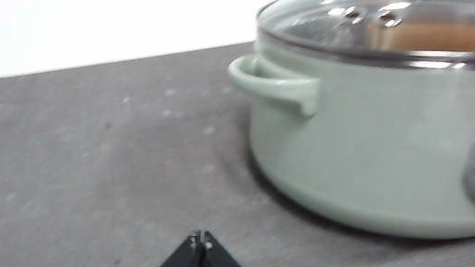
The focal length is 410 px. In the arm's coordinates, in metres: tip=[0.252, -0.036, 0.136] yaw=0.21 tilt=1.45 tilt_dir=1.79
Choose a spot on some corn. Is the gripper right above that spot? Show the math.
Corn: at (440, 36)
Going straight down, the gripper lands: below the image
Error right in the image ≈ 0.211 m
Error up in the image ≈ 0.268 m
Image right, in the arm's axes = (cos(yaw), sin(yaw)) = (cos(0.21), sin(0.21)) = (0.978, 0.208)
Image up, in the arm's axes = (-sin(yaw), cos(yaw)) = (-0.208, 0.978)
Move = error right × image right + error up × image up = 0.211 × (0.978, 0.208) + 0.268 × (-0.208, 0.978) = (0.151, 0.306) m
New position = tip + move = (0.252, -0.036) + (0.151, 0.306) = (0.403, 0.270) m
Length of the move = √(0.151² + 0.306²) = 0.341 m
Lined up (within 0.02 m)? 0.341 ≥ 0.02, so no
